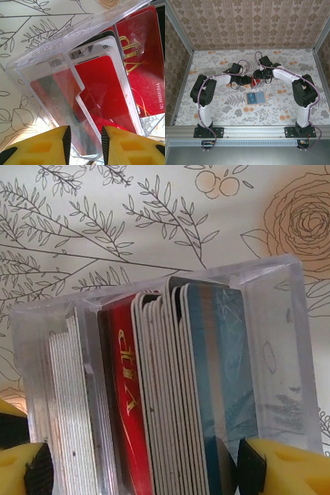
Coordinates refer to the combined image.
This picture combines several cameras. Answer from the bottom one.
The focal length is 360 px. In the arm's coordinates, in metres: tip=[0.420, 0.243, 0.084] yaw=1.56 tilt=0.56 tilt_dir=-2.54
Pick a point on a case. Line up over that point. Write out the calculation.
Case: pixel (274, 340)
Spot straight below the gripper: (195, 403)
Offset right in the picture ≈ 0.034 m
Offset up in the picture ≈ 0.028 m
Picture right, in the arm's axes = (cos(yaw), sin(yaw)) = (cos(1.56), sin(1.56)) = (0.011, 1.000)
Picture up, in the arm's axes = (-sin(yaw), cos(yaw)) = (-1.000, 0.011)
Move = offset right × picture right + offset up × picture up = 0.034 × (0.011, 1.000) + 0.028 × (-1.000, 0.011) = (-0.028, 0.034) m
New position = tip + move = (0.420, 0.243) + (-0.028, 0.034) = (0.392, 0.277) m
Distance to move = √((-0.028)² + 0.034²) = 0.044 m
Already lined up (within 0.02 m)? 0.044 ≥ 0.02, so no
